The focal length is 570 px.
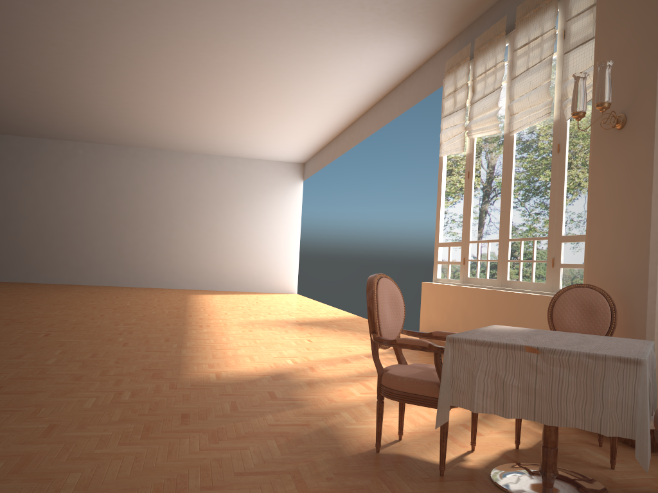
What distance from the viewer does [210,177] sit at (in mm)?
16792

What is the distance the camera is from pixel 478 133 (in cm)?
626

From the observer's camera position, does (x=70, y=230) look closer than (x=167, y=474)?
No

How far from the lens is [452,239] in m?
6.92

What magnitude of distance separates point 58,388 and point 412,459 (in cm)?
255

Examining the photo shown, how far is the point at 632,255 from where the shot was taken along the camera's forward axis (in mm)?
3387

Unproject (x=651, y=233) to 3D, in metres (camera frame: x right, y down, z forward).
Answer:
(1.85, -0.11, 3.26)

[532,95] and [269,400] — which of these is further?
[532,95]

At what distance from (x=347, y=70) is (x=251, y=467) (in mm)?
7371

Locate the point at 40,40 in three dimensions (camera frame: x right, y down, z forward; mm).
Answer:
(-4211, -3113, 8307)

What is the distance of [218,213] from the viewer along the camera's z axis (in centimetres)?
1683

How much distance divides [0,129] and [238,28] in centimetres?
1046

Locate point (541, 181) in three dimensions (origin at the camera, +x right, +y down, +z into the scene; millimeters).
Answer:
(1939, -653, 5202)

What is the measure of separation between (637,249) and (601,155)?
71 cm

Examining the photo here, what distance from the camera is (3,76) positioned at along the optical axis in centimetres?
1020

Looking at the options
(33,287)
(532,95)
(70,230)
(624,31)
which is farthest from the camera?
(70,230)

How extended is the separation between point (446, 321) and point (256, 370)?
2.56 m

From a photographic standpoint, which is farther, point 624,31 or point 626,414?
point 624,31

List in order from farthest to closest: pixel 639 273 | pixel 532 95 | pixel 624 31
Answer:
pixel 532 95
pixel 624 31
pixel 639 273

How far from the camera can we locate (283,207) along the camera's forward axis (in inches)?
680

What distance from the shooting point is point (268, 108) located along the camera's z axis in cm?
1139

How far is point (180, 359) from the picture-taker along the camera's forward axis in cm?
534

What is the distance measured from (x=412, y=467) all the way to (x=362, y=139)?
922 centimetres
